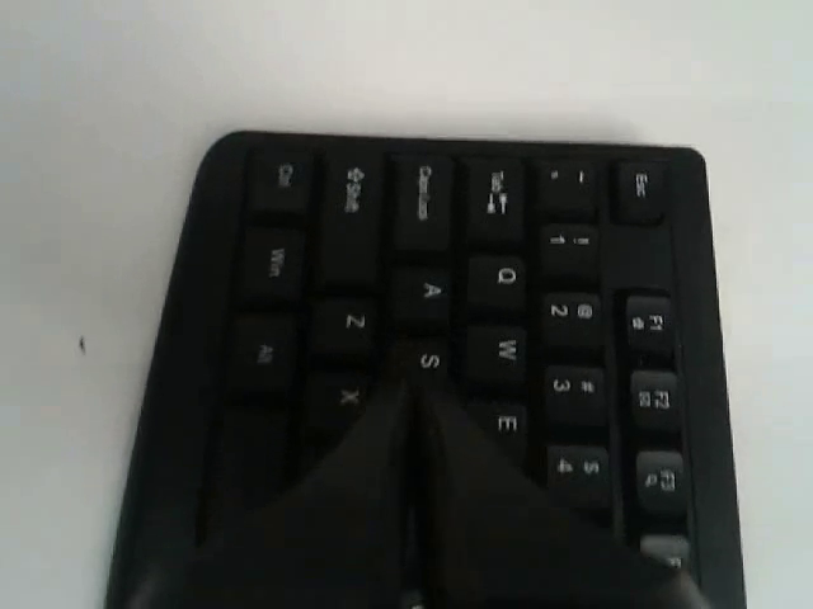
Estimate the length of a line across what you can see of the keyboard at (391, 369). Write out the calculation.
Physical span: about 14.2 cm
Edge pixels: (151, 370), (722, 369)
Span in the image = sqrt((722 - 151)^2 + (370 - 369)^2) = 571 px
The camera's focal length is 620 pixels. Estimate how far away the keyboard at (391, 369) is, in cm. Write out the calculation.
Distance = focal length * physical span / span in the image = 620 * 14.2 / 571 = 15.4 cm
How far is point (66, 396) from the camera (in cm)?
16.8
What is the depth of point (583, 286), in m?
0.159
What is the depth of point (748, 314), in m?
0.181
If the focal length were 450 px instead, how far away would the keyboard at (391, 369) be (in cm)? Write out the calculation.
Distance = focal length * physical span / span in the image = 450 * 14.2 / 571 = 11.2 cm
